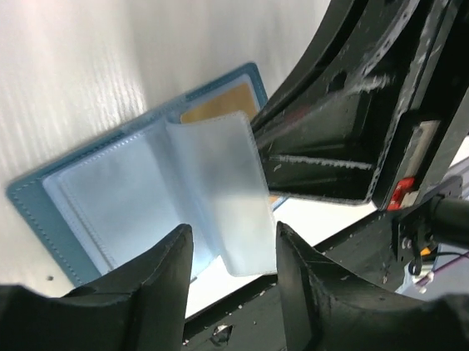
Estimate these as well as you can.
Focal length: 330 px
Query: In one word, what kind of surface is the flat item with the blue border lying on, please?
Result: Table
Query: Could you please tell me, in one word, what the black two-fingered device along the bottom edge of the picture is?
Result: Gripper
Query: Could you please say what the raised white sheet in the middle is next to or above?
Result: The raised white sheet is above a flat item with a blue border.
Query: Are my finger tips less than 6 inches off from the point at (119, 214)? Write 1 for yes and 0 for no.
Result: 1
